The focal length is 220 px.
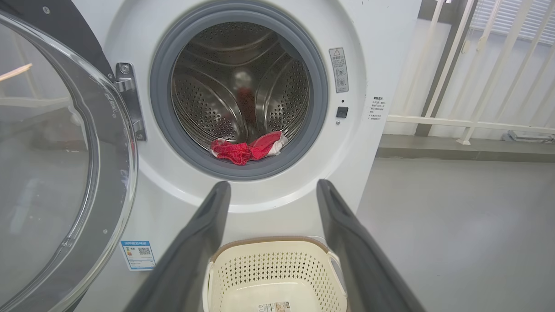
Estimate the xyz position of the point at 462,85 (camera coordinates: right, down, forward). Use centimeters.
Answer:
(121.8, -46.4, 146.0)

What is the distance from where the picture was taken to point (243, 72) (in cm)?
73.1

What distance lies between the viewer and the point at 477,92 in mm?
1475

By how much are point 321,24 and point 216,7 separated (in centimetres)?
17.4

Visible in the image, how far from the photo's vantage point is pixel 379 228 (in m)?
0.825

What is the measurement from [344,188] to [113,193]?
0.445 m

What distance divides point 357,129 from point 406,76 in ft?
4.076

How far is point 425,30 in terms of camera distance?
1333 millimetres

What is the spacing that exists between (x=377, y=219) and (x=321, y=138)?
1.891ft

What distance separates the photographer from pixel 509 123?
1.569 metres

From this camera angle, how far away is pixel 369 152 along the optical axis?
0.488 m

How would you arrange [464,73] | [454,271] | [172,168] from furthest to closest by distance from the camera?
[464,73] → [454,271] → [172,168]

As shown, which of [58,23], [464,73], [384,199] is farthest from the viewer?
[464,73]

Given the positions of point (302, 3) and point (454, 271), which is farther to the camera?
point (454, 271)

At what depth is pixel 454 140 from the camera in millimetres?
1612

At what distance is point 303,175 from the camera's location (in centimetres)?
51.1

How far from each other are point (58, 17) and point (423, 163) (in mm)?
1672

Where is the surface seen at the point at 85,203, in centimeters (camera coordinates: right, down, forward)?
(-26.3, 6.5, 28.8)

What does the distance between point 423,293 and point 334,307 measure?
30.4 centimetres

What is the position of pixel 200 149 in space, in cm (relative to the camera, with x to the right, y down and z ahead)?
(-17.7, -1.4, 50.8)

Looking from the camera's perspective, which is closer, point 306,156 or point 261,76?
point 306,156

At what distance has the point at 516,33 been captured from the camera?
4.260ft

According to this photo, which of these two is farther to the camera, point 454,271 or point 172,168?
point 454,271
